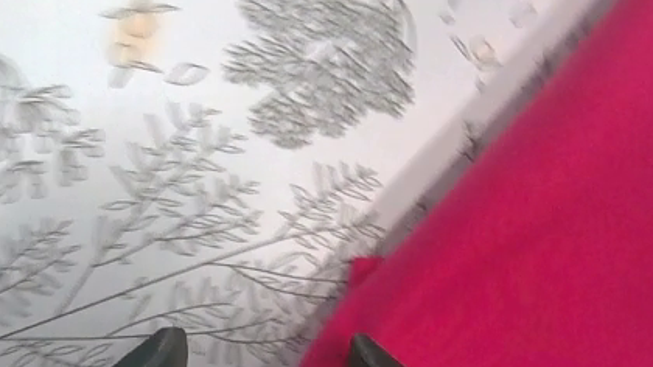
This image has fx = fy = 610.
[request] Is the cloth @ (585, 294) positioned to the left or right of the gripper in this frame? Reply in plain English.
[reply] The lateral correction needed for the cloth @ (585, 294) is to the right.
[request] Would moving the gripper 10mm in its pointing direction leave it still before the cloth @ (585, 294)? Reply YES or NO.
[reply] YES
